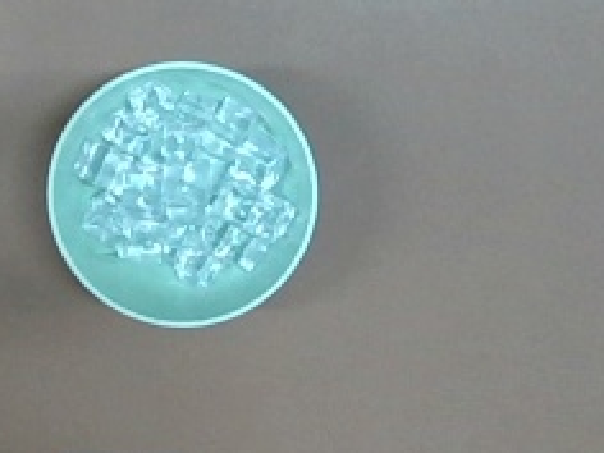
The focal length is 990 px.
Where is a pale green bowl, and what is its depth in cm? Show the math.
Position in the image: (136, 287)
Edge pixels: (49, 194), (316, 194)
Size in pixels = 316 - 49 = 267 px
Actual size ≈ 13.3 cm
Distance from the camera = focal length · actual size / size in pixels = 990 · 13.3 / 267 = 49.3 cm
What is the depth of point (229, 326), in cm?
55.4
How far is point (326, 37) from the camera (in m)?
0.523
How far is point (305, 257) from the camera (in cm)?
54.6
